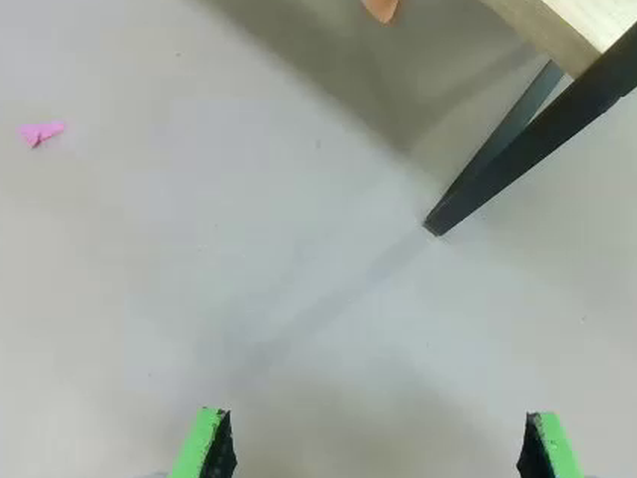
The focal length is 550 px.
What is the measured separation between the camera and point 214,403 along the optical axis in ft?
0.78

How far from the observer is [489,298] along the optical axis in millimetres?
242

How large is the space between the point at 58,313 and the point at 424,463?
18.7cm

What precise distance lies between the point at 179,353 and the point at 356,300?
8.4cm

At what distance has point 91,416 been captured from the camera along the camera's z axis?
0.781 feet

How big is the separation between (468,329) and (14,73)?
28.2 centimetres

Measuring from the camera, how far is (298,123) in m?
0.26

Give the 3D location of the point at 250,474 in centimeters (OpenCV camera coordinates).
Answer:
(-3.1, 10.5, 23.1)

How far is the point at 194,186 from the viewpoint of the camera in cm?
25.8

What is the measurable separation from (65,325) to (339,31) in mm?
202

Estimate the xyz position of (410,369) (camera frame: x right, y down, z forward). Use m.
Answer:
(0.041, 0.058, 0.237)

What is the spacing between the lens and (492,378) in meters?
0.23

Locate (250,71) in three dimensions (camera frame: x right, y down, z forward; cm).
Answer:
(-3.4, -8.5, 26.9)

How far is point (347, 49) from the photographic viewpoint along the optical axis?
27.0cm

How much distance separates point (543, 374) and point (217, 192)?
0.573ft

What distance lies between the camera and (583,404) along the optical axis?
23.0 centimetres

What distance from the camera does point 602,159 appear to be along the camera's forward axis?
25.3 centimetres

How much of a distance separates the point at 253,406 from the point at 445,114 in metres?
0.17
